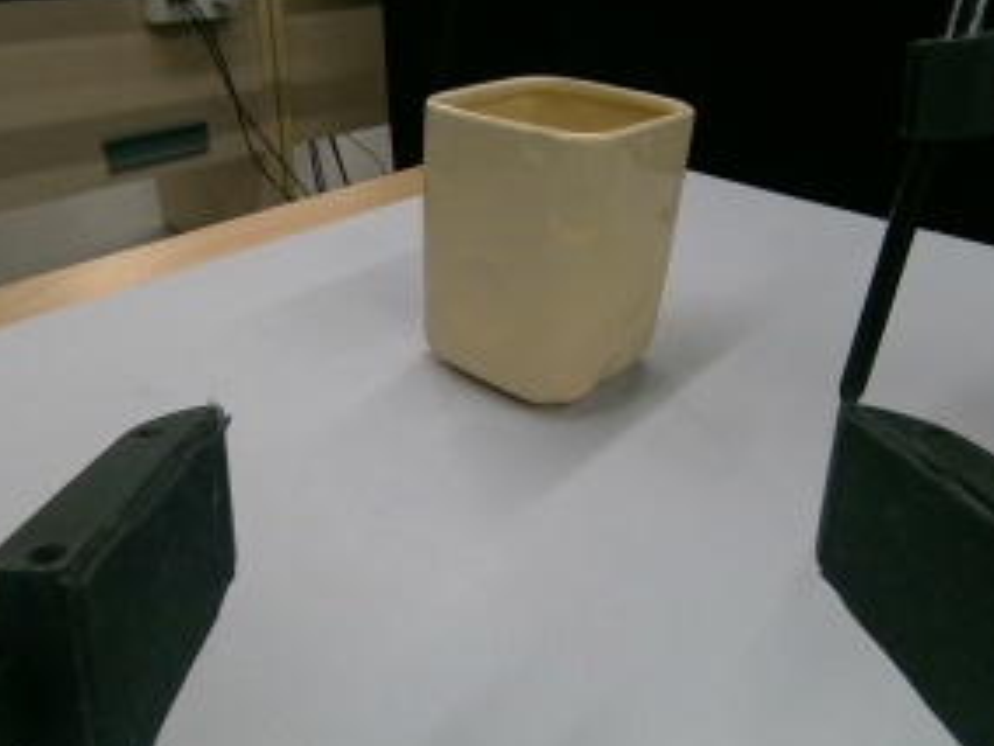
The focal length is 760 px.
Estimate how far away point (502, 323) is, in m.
0.291
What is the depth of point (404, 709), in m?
0.193
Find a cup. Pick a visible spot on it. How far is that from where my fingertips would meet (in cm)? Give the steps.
Where the fingertips would meet: pixel (510, 454), depth: about 11.4 cm
Cup: pixel (554, 152), depth: about 24.6 cm
Ahead = object depth - fingertip depth = 24.6 - 11.4 = 13.2 cm
Right of the fingertips: about 2.6 cm
Down from the fingertips: about -8.9 cm
Straight-line distance = sqrt(ahead^2 + right^2 + down^2) = sqrt(13.2^2 + 2.6^2 + (-8.9)^2) = 16.1 cm
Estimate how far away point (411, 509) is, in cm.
25.6
